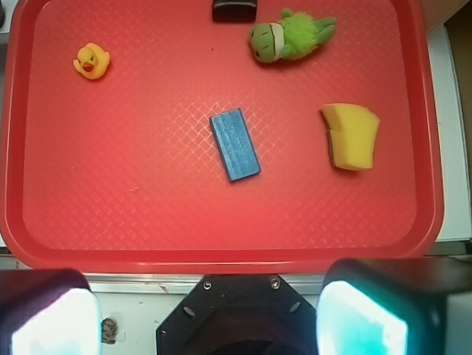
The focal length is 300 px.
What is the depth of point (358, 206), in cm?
27.8
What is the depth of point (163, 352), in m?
0.248
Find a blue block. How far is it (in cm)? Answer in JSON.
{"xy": [235, 143], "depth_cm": 27.3}
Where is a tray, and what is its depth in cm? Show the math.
Location: (130, 222)
Opposite edges: (3, 118), (434, 114)
Span in pixels = √((434 - 3)² + (118 - 114)²) = 431 px
Actual span ≈ 40.9 cm
Depth = focal length × actual span / span in pixels = 300 × 40.9 / 431 = 28.5 cm
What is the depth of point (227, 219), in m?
0.282
